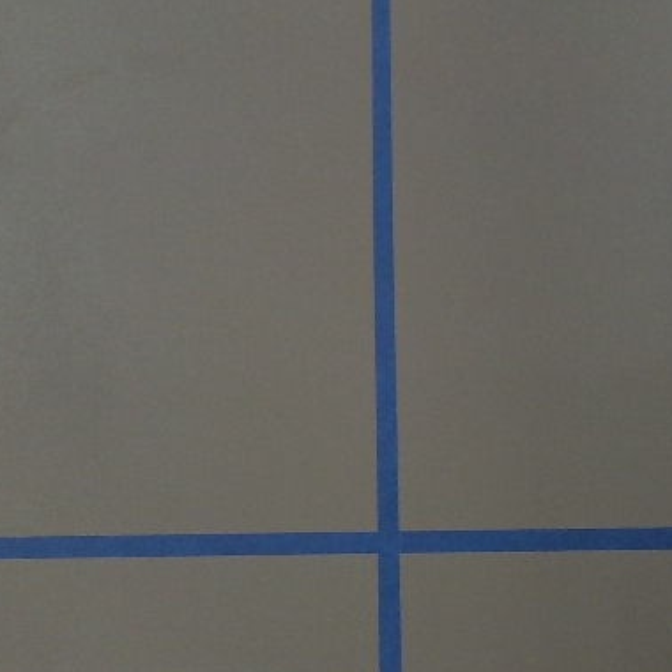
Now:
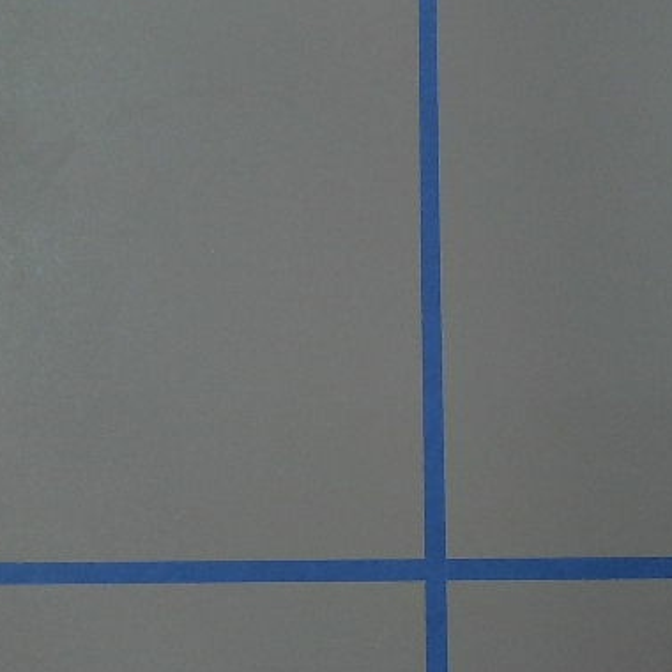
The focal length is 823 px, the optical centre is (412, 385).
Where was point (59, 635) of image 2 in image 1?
[4, 612]
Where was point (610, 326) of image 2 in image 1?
[568, 294]
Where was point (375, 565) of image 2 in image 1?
[327, 538]
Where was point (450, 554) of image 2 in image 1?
[403, 526]
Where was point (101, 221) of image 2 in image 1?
[47, 189]
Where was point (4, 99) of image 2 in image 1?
out of view
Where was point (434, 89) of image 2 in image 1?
[389, 52]
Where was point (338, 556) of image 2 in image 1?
[289, 529]
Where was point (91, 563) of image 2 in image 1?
[36, 538]
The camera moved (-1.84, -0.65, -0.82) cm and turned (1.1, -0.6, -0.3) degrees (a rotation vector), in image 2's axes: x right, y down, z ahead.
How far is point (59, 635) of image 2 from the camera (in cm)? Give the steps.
Match in image 1: (4, 612)
Lens distortion: small
With the camera's turn undone = (4, 612) rotated by (-1.1, 0.6, 0.3) degrees = (11, 626)
Parallax in x = 11 − 59 = -48 px
Pixels from centre = 11 − 412 = -401 px
Depth = (focal length × move right − pixels from centre × move ahead) / parallax = (823 × (-1.84) − (-401) × (-0.82)) / (-48) = (-1514.32 − 328.82) / (-48) = -1843.14 / (-48) = 38.4 cm
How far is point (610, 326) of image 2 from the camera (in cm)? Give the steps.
Match in image 1: (568, 294)
Lens distortion: small
With the camera's turn undone = (568, 294) rotated by (-1.1, 0.6, 0.3) degrees = (577, 311)
Parallax in x = 577 − 610 = -33 px
Pixels from centre = 577 − 412 = 165 px
Depth = (focal length × move right − pixels from centre × move ahead) / parallax = (823 × (-1.84) − 165 × (-0.82)) / (-33) = (-1514.32 − (-135.3)) / (-33) = -1379.02 / (-33) = 41.8 cm
